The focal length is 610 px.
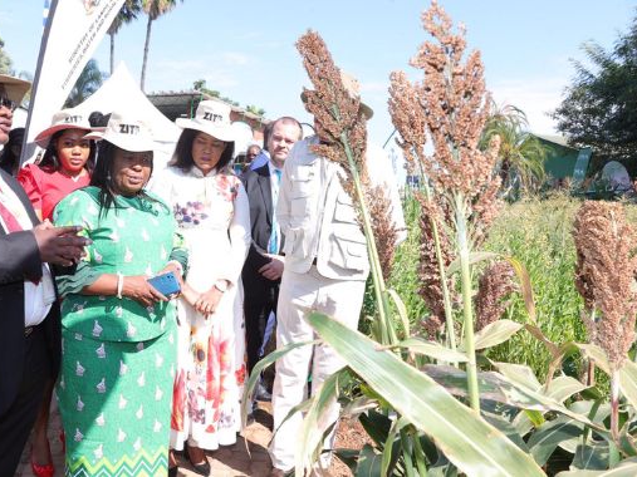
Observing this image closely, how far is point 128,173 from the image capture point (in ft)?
8.28

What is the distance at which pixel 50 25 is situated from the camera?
4.71m

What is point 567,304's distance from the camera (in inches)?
178

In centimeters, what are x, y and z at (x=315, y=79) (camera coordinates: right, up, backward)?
(-1, 32, -123)

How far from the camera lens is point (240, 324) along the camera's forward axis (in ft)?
11.9

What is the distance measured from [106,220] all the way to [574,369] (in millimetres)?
2351

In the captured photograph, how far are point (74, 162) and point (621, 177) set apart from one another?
21458 mm

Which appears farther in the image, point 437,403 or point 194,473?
point 194,473

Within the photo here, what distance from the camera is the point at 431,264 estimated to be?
125 cm

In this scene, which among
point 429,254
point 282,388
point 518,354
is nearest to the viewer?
point 429,254

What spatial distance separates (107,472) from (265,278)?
2139mm

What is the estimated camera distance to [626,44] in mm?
23289

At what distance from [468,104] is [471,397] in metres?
0.50

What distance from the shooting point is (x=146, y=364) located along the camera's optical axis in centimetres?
252

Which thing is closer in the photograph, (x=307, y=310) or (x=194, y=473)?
(x=307, y=310)

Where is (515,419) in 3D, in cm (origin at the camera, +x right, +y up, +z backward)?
(46, -43, -146)

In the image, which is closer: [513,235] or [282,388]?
[282,388]

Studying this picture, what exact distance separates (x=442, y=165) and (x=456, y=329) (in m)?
1.24

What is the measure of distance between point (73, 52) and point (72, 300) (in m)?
3.16

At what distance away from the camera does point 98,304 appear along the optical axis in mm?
2411

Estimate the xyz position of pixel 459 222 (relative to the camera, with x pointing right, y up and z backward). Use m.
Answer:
(0.24, 0.03, -1.07)

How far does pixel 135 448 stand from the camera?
8.19 ft

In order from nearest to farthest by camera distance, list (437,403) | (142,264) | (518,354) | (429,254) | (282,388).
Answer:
(437,403) < (429,254) < (142,264) < (282,388) < (518,354)
